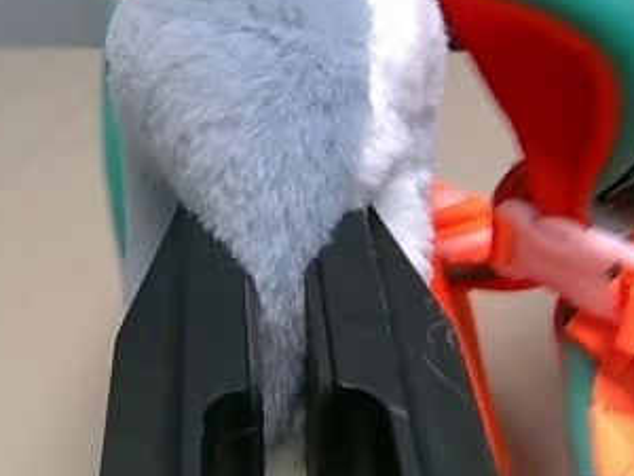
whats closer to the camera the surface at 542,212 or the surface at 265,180 The surface at 265,180, by the look of it.
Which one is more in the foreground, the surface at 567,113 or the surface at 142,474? The surface at 142,474 is closer to the camera.
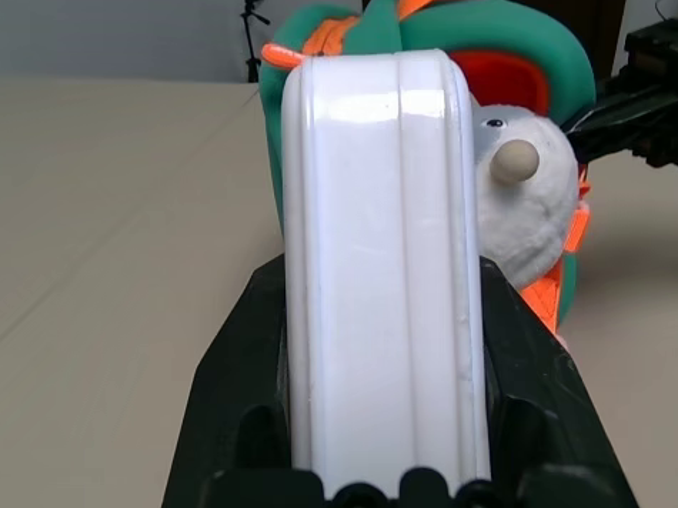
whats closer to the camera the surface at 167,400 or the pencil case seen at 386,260 The pencil case seen at 386,260, by the look of it.
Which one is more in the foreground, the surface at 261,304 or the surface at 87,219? The surface at 261,304 is closer to the camera.
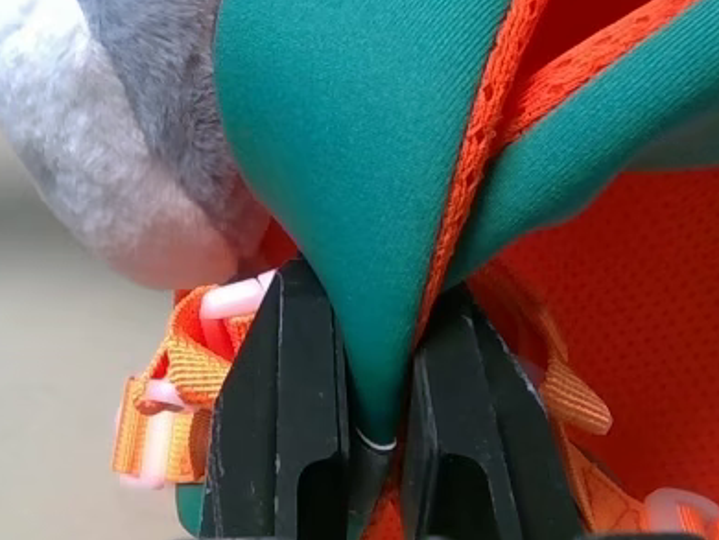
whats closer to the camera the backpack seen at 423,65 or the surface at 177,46 The backpack seen at 423,65, by the look of it.
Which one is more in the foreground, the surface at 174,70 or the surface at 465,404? The surface at 465,404 is closer to the camera.
